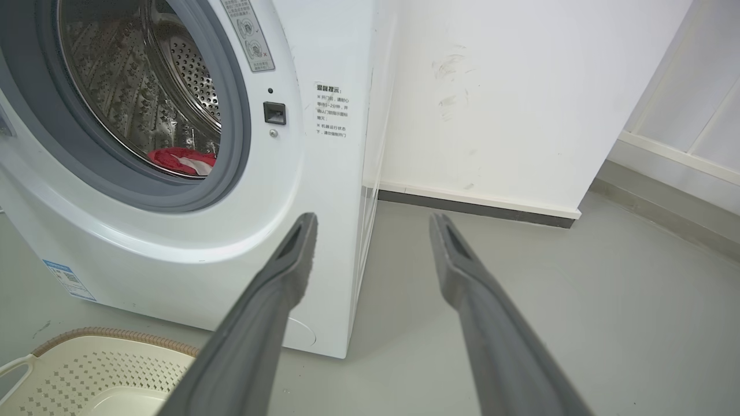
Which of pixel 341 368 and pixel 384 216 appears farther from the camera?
pixel 384 216

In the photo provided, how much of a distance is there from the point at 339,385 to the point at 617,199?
1.279 metres

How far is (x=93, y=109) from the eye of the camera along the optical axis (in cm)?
43.3

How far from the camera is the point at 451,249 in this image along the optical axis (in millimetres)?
90

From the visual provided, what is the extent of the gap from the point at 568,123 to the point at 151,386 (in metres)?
1.118

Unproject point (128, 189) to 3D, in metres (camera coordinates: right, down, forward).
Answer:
(-0.347, -0.022, 0.398)

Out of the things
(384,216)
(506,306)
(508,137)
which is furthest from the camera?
(384,216)

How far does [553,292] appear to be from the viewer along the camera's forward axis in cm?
74.3

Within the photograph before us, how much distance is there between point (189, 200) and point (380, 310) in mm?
469

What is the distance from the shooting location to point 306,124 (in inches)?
10.85

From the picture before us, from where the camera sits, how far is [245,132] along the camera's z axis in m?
0.315

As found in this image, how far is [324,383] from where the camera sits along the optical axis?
0.526 m

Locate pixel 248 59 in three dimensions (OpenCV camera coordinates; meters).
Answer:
(-0.115, -0.140, 0.268)

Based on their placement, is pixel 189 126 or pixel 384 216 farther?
pixel 384 216

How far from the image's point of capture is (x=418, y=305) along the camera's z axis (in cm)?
68.4

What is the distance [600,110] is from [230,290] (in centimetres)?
97.3

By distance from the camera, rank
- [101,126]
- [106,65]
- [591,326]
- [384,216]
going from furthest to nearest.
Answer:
[384,216]
[591,326]
[106,65]
[101,126]

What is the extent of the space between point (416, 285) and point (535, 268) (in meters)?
0.365

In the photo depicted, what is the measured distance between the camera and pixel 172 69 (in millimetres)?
689

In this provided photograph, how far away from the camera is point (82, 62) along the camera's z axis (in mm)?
477

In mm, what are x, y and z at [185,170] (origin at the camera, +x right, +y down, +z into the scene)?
(-327, -62, 500)
